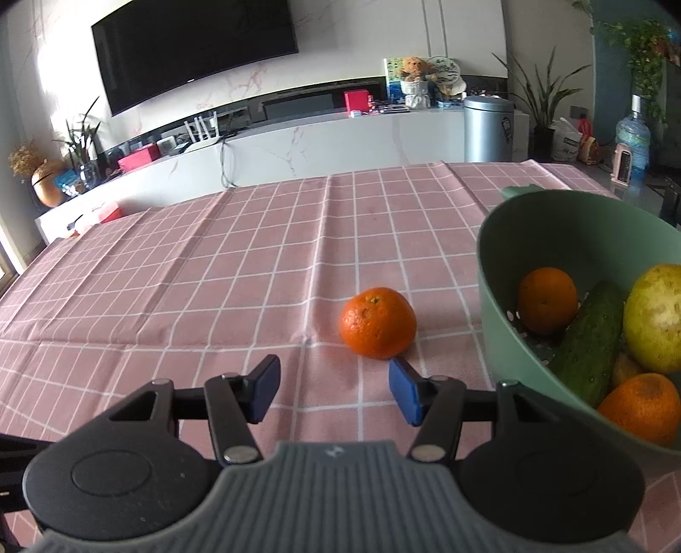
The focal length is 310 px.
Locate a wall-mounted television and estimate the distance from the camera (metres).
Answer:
(192, 47), 1.224 metres

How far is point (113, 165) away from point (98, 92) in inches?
22.42

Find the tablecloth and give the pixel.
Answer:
(213, 277)

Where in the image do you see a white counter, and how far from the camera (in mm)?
[319,141], 1492 mm

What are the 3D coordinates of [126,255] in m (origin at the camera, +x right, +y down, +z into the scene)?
(-0.304, -0.046, 0.390)

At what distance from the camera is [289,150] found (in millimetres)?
1520

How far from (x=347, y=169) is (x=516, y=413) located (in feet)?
5.403

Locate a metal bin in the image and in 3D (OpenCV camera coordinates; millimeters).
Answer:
(487,128), at (685, -714, 1193)

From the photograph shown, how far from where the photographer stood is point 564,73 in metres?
1.306

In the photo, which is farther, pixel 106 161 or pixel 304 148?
pixel 106 161

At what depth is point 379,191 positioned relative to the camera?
15.79 inches

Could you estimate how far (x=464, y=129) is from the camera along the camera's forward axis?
135.4 cm

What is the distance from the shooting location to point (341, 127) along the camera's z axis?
1.449m

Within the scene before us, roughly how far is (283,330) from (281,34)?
166.9cm

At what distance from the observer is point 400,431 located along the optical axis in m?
0.158

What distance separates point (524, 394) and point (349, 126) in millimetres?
1601

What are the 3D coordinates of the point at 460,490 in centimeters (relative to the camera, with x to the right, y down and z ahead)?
(2.3, 3.7, 4.6)

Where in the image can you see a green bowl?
(494, 298)

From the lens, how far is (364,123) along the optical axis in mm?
1439

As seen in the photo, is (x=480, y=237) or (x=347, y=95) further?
(x=347, y=95)

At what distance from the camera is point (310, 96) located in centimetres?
159.6

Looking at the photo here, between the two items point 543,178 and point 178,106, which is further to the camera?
point 178,106
